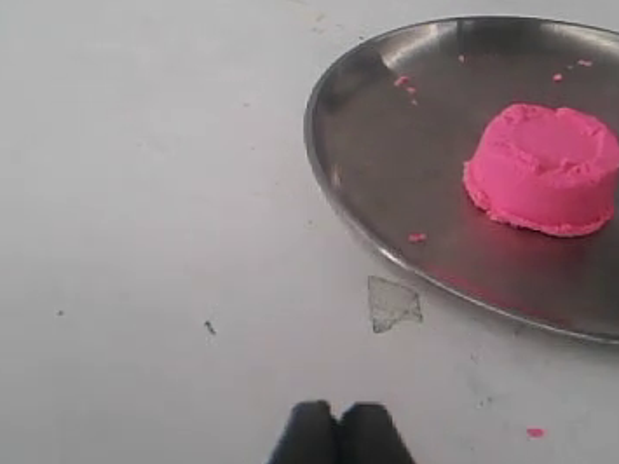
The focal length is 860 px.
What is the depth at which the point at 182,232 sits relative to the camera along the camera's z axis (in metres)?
0.351

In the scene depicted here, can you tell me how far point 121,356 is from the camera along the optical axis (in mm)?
296

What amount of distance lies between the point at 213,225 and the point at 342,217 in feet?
0.176

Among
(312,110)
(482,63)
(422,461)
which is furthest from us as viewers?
(482,63)

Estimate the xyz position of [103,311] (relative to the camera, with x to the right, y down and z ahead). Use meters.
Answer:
(-0.074, 0.029, 0.313)

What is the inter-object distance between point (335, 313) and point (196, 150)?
0.121 meters

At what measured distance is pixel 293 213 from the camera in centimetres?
36.7

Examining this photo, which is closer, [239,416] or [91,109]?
[239,416]

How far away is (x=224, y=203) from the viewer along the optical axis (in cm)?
36.9

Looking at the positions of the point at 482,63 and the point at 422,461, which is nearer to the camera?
the point at 422,461

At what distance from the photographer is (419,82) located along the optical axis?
1.511 ft

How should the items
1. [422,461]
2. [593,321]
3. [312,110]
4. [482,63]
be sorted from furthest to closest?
[482,63] → [312,110] → [593,321] → [422,461]

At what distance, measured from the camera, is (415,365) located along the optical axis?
0.993ft

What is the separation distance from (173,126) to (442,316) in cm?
16.9

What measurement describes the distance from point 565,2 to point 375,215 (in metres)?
0.292

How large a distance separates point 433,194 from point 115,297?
0.487 ft

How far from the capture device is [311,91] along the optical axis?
45.2 cm

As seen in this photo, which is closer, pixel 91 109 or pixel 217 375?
pixel 217 375

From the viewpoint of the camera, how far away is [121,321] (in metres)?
0.310

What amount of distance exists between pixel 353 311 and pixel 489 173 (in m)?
0.096

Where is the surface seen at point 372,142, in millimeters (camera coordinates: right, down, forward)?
(30, -43, 411)

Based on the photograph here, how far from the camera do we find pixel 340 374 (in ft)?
0.975

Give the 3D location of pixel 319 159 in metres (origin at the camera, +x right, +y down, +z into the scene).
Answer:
(0.005, -0.033, 0.386)
